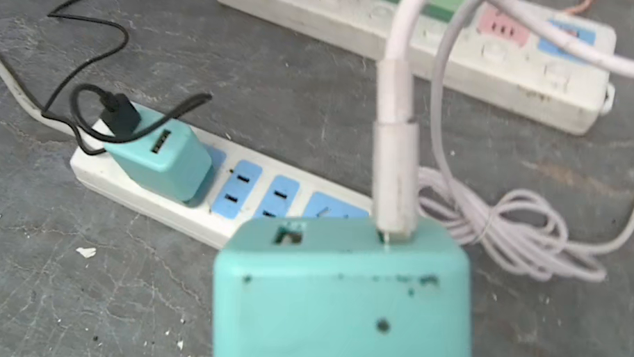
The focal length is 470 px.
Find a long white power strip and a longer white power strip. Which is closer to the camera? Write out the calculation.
Long white power strip: at (257, 186), depth ≈ 26.1 cm
Longer white power strip: at (507, 67), depth ≈ 30.9 cm
Comparison: 26.1 < 30.9
Closer: long white power strip
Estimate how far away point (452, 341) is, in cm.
7.1
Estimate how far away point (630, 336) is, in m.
0.241
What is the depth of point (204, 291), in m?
0.257
